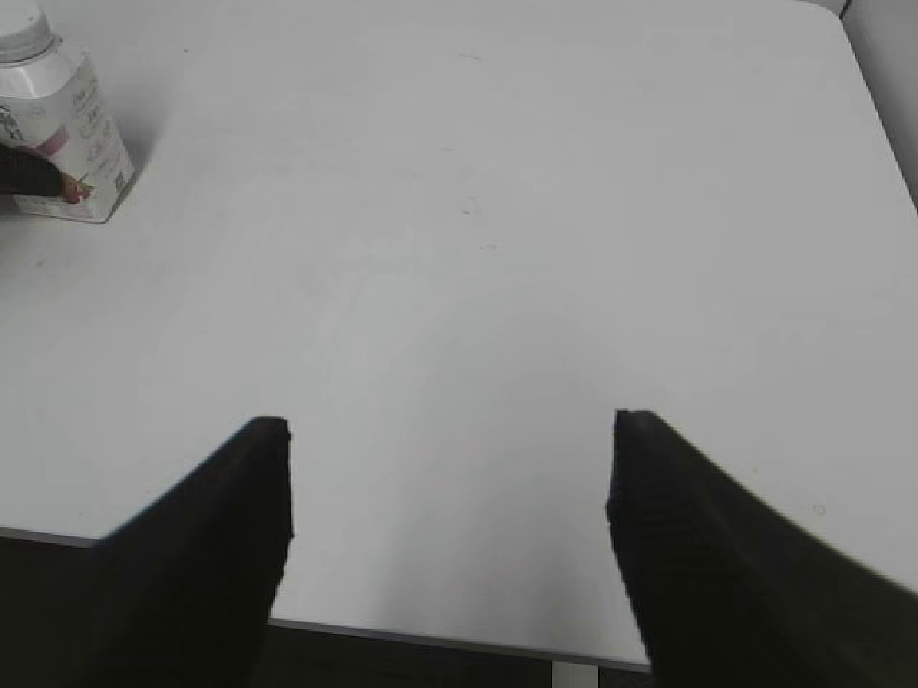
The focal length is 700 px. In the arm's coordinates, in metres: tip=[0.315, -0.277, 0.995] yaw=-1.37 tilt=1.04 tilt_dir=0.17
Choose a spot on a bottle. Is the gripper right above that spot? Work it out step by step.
Bottle: pixel (63, 136)
Spot straight below the gripper: (413, 676)
Gap right in the picture ≈ -0.202 m
Gap up in the picture ≈ 0.263 m
Picture right, in the arm's axes = (cos(yaw), sin(yaw)) = (cos(-1.37), sin(-1.37)) = (0.199, -0.980)
Picture up, in the arm's axes = (-sin(yaw), cos(yaw)) = (0.980, 0.199)
Move = gap right · picture right + gap up · picture up = -0.202 · (0.199, -0.980) + 0.263 · (0.980, 0.199) = (0.218, 0.250) m
New position = tip + move = (0.315, -0.277) + (0.218, 0.250) = (0.533, -0.027) m
Distance to move = √(0.218² + 0.250²) = 0.332 m
Lined up (within 0.02 m)? 0.332 ≥ 0.02, so no
